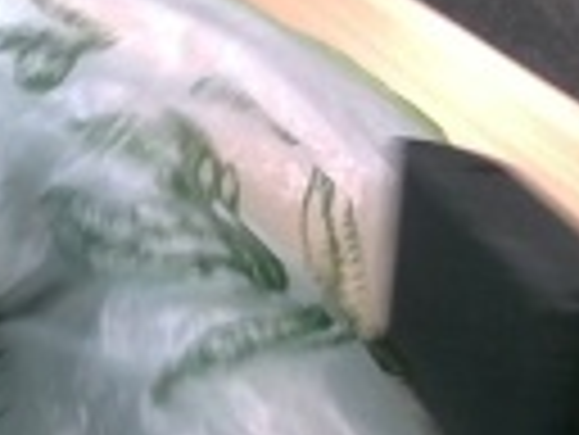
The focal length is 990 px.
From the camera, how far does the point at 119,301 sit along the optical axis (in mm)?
122

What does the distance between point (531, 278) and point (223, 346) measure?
0.044m

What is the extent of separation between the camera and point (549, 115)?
1.636ft

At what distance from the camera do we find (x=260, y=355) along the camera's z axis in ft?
0.385

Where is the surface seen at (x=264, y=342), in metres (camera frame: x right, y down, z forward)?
(-0.003, 0.015, 0.119)

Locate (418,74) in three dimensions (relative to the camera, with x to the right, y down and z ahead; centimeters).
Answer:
(6.2, -7.2, 51.1)

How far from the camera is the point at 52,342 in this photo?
116 mm

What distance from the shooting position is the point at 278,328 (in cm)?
12.1

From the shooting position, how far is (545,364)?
8.2 cm

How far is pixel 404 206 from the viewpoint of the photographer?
0.355 feet

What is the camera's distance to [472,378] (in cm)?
9.4

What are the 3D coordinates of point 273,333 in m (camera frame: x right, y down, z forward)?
(-0.002, 0.014, 0.120)

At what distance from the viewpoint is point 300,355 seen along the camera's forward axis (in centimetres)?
11.8
